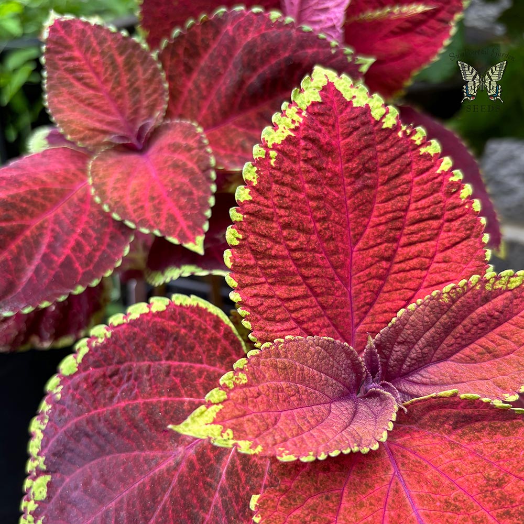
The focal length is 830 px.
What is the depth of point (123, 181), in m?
0.292
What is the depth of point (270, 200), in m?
0.236
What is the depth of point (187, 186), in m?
0.281
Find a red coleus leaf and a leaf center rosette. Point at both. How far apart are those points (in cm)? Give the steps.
Red coleus leaf: at (346, 219), depth ~ 24.3 cm
Leaf center rosette: at (296, 402), depth ~ 22.6 cm
Difference across the image ~ 5.3 cm
Depth difference = 24.3 - 22.6 = 1.7 cm
Straight-line distance = sqrt(difference across the image**2 + depth difference**2) = sqrt(5.3**2 + 1.7**2) = 5.6 cm
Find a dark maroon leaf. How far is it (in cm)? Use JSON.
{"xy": [242, 75], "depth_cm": 30.2}
